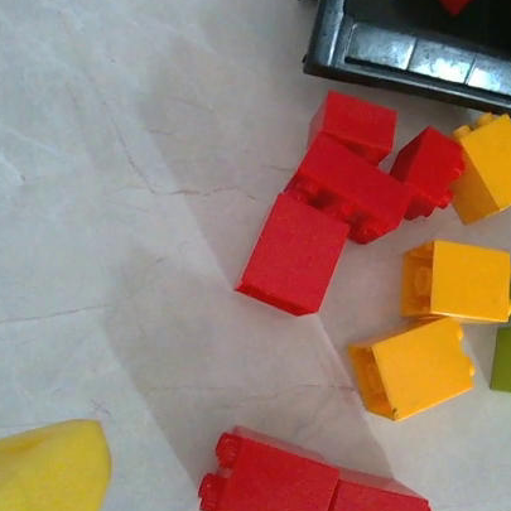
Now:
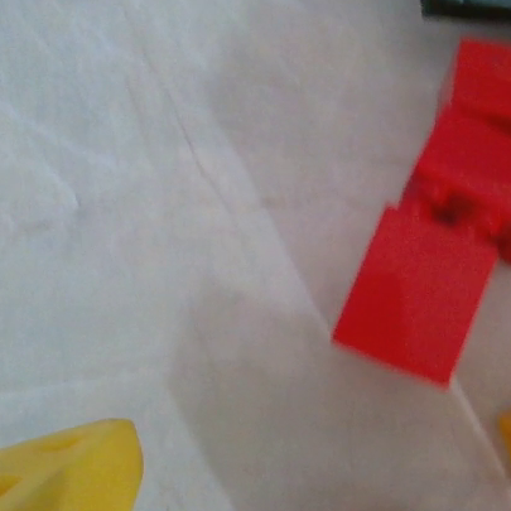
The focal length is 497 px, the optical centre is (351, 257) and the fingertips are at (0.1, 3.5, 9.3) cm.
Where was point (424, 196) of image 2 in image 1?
[303, 190]
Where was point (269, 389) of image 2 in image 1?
[183, 327]
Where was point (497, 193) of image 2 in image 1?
[349, 191]
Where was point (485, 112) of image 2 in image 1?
[342, 139]
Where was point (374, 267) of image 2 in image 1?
[271, 233]
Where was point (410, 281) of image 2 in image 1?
[293, 245]
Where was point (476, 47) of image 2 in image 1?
[337, 98]
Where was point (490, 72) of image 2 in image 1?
[346, 114]
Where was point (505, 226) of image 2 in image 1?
[354, 213]
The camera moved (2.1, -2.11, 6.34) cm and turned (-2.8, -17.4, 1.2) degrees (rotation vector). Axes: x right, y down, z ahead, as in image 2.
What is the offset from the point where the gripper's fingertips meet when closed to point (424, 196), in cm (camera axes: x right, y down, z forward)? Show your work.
Match in image 1: (303, 190)
Lens distortion: small
Corrected for the turn = (303, 190) rotated by (2.8, 17.4, -1.2) degrees = (454, 163)
Shift in y = 163 - 196 = -33 px
Pixels from centre = 163 - 257 = -94 px
Depth = (focal length * move down - pixels from centre * move ahead) / shift = (497 * (-2.11) - (-94) * 6.34) / (-33) = (-1048.67 - (-595.96)) / (-33) = -452.71 / (-33) = 13.7 cm
Right of the camera = (x - centre x) * depth / focal length = (424 - 351) * 13.7 / 497 = 2.0 cm
Down from the camera = (y - centre y) * depth / focal length = (196 - 257) * 13.7 / 497 = -1.7 cm
From the fingertips = (right, down, depth) - fingertips = (2.0, -1.7, 13.7) - (0.1, 3.5, 9.3) = (1.9, -5.2, 4.4) cm
Would closing now pinch that exact spot? no
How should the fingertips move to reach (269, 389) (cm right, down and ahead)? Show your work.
Match in image 1: (183, 327)
Lens distortion: small
Corrected for the turn = (183, 327) rotated by (2.8, 17.4, -1.2) degrees = (342, 301)
Shift in y = 301 - 389 = -88 px
Pixels from centre = 301 - 257 = 44 px
Depth = (focal length * move down - pixels from centre * move ahead) / shift = (497 * (-2.11) - 44 * 6.34) / (-88) = (-1048.67 - 278.96) / (-88) = -1327.63 / (-88) = 15.1 cm
Right of the camera = (x - centre x) * depth / focal length = (269 - 351) * 15.1 / 497 = -2.5 cm
Down from the camera = (y - centre y) * depth / focal length = (389 - 257) * 15.1 / 497 = 4.0 cm
From the fingertips = (right, down, depth) - fingertips = (-2.5, 4.0, 15.1) - (0.1, 3.5, 9.3) = (-2.6, 0.5, 5.8) cm
Would closing now pinch that exact spot? no
